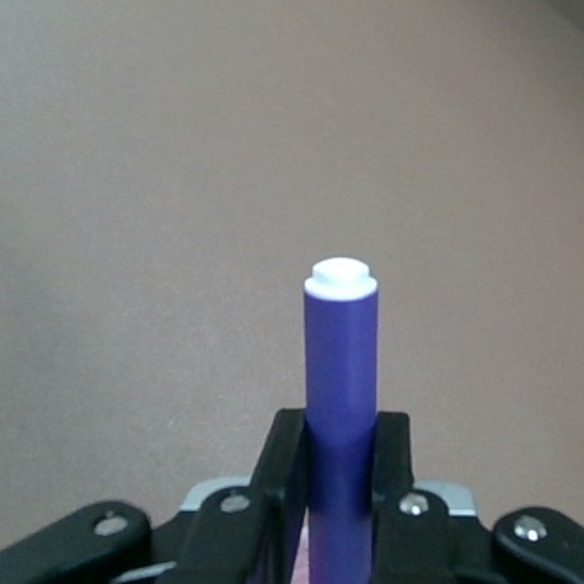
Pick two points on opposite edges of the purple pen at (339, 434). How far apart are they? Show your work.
Actual size: about 1.3 cm
Endpoints: (311, 434), (373, 434)
Apparent size = 373 - 311 = 62 px
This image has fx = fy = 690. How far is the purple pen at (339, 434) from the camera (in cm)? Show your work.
Depth = focal length * actual size / apparent size = 690 * 1.3 / 62 = 14.5 cm
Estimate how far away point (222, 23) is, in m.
0.407
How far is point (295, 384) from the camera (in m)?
0.295
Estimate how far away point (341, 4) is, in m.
0.441
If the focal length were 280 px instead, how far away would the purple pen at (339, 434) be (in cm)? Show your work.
Depth = focal length * actual size / apparent size = 280 * 1.3 / 62 = 5.9 cm
